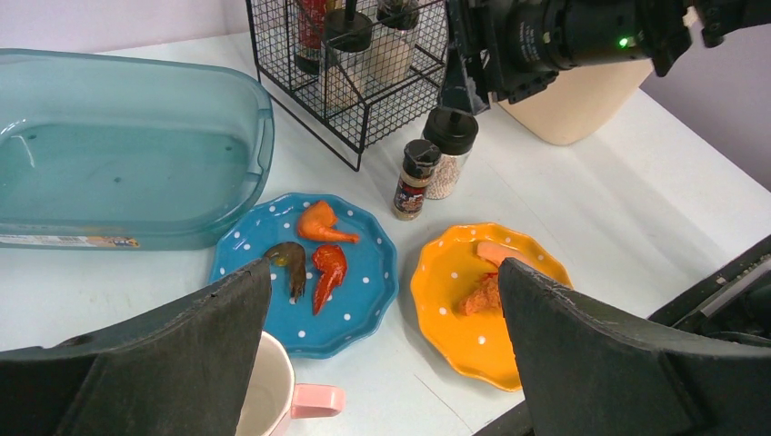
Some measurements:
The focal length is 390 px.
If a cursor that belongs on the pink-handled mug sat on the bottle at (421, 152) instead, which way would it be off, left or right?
Right.
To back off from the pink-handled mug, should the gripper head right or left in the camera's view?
Right.
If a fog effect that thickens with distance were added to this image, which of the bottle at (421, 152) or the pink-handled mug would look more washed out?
The bottle.
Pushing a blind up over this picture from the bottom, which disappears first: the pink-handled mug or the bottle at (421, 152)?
The pink-handled mug.
